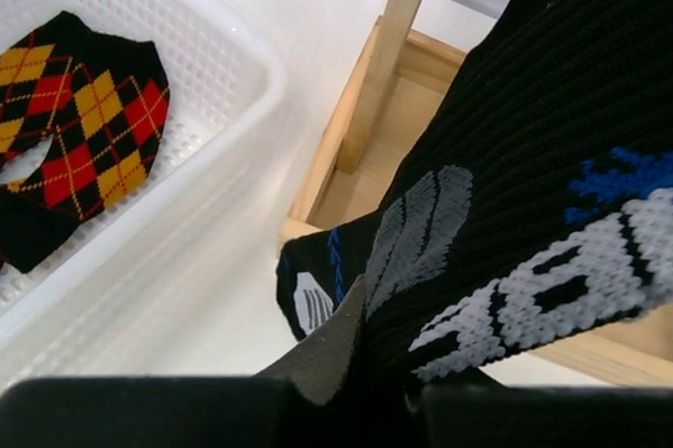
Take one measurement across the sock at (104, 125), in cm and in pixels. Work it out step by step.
Physical span ≈ 18.7 cm
Edges: (16, 266), (154, 48)
Span in the image = sqrt((154 - 16)^2 + (266 - 48)^2) = 258 px
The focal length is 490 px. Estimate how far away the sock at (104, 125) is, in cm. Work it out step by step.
Depth = focal length * physical span / span in the image = 490 * 18.7 / 258 = 35.5 cm
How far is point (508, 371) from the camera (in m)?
0.39
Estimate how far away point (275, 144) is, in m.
0.42
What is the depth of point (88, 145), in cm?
37.0
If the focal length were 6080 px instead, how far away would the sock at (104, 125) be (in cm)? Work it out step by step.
Depth = focal length * physical span / span in the image = 6080 * 18.7 / 258 = 440.7 cm
